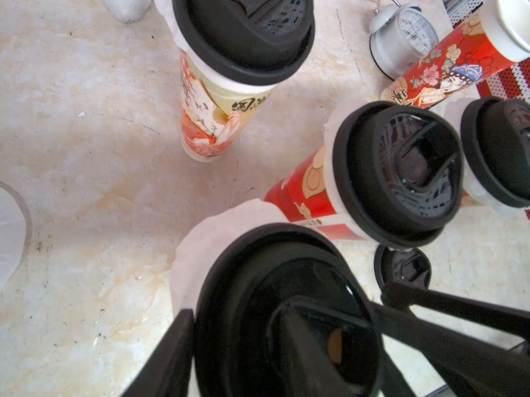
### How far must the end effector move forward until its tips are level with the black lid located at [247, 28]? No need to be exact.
7 centimetres

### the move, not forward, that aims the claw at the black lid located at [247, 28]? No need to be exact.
right 1 centimetre and up 10 centimetres

